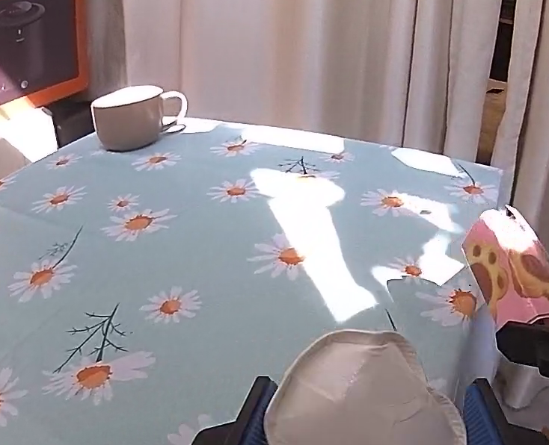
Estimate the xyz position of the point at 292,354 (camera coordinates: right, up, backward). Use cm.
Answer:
(0.9, -7.7, -26.2)

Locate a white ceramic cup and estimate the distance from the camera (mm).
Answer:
(135, 117), 577 mm

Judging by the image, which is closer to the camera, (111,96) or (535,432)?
(535,432)

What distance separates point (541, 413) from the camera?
0.970 metres

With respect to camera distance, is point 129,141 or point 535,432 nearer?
point 535,432

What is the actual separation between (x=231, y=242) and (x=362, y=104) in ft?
2.201

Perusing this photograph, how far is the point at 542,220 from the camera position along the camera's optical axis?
79.0 cm

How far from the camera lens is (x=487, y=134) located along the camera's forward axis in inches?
32.62

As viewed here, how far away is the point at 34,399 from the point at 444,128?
0.837 m

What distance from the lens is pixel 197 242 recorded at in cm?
38.1

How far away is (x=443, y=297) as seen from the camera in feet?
0.987

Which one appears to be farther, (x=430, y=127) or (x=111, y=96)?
(x=430, y=127)

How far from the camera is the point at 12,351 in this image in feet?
0.891

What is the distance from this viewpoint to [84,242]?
1.288 feet

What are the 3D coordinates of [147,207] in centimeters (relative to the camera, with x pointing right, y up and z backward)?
(-12.5, 1.7, -44.3)

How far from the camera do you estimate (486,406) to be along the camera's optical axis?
0.308ft

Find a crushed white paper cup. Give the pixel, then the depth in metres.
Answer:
(363, 439), 0.099 metres

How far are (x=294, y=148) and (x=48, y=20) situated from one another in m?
0.891

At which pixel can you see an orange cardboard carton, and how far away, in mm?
(12, 20), 921 mm

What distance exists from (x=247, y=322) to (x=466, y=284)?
0.160 metres
